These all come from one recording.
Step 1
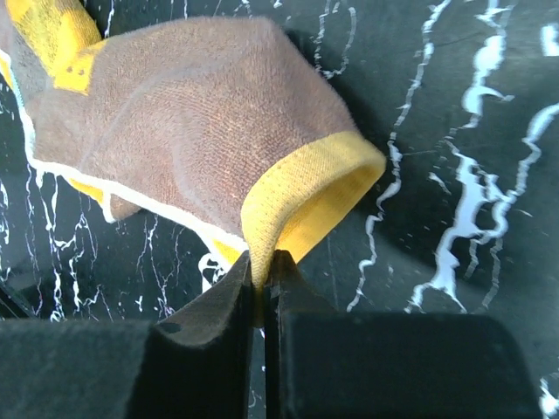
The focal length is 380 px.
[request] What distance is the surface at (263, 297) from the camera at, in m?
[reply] 0.118 metres.
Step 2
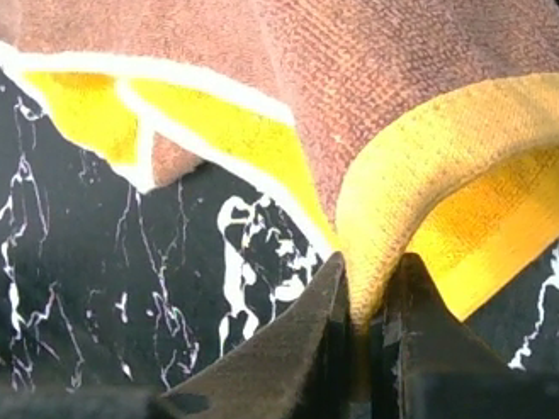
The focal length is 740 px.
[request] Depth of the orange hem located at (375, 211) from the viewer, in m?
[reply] 0.127 metres.
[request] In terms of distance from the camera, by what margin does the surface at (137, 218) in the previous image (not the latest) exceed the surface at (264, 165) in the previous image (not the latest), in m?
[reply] 0.150 metres.
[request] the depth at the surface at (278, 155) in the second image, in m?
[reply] 0.254 metres.
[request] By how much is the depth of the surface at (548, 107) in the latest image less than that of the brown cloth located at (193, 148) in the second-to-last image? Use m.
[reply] 0.025 metres.
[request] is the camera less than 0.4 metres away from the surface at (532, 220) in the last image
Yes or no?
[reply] Yes.
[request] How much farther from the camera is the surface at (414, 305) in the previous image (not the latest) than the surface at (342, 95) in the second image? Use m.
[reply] 0.039 metres.
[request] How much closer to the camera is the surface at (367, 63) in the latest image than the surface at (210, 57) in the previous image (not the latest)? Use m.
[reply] 0.032 metres.
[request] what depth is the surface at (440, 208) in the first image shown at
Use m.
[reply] 0.167 metres.
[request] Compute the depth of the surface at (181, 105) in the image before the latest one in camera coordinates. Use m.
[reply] 0.172 metres.
